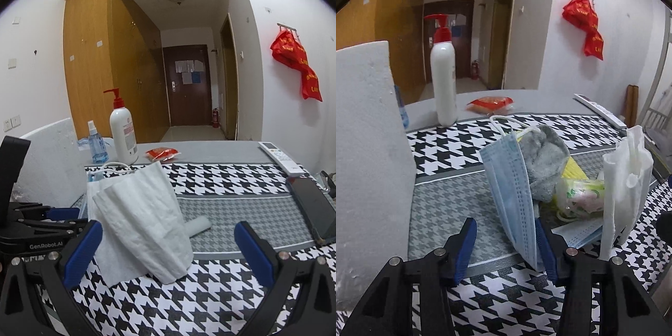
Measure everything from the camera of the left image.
Checking: how far is the paper towel at column 139, row 217 from the remote at column 281, row 157? Give it in millimeters.
367 mm
camera to the remote at column 281, row 157 distance pls
Give it in millimeters.
318 mm
From the camera's point of view, which is nearer: point column 182, row 209 or the paper towel at column 139, row 217?
the paper towel at column 139, row 217
